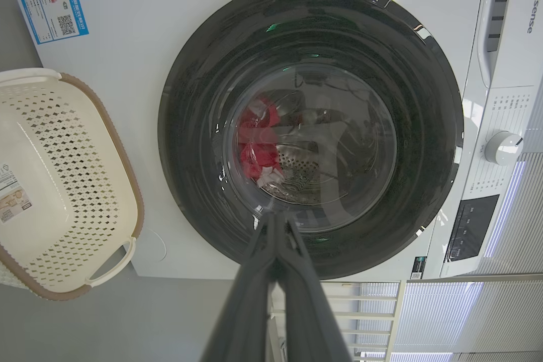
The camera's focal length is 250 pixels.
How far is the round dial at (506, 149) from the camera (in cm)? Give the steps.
True size: about 5.2 cm
Endpoints: (487, 142), (519, 154)
Size in pixels = sqrt((519 - 487)^2 + (154 - 142)^2) = 34 px
Distance = focal length * true size / size in pixels = 250 * 5.2 / 34 = 38.2 cm
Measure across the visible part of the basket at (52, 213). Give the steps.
True size: about 28.8 cm
Endpoints: (52, 70), (52, 299)
Size in pixels = 299 - 70 = 229 px
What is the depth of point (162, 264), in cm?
54.6
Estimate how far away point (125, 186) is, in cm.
43.5
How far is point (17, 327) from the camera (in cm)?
33.9
